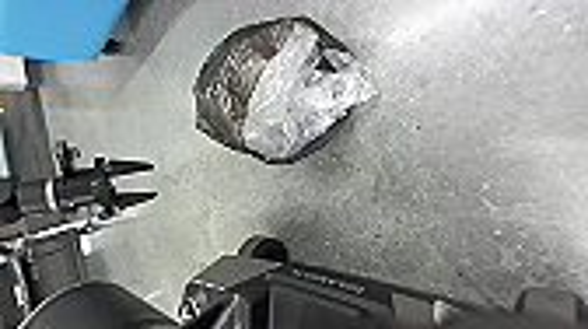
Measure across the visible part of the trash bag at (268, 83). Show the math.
True size ≈ 25.1 cm
Opposite edges: (229, 40), (318, 139)
Size in the image = √((318 - 229)² + (139 - 40)²) = 133 px
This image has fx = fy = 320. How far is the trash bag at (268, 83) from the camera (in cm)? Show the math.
Distance from the camera = focal length × true size / size in the image = 320 × 25.1 / 133 = 60.4 cm
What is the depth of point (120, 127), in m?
1.465
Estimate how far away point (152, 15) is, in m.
1.135
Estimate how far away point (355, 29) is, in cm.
62.4
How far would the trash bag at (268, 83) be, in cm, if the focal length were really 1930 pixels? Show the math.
Distance from the camera = focal length × true size / size in the image = 1930 × 25.1 / 133 = 364.2 cm
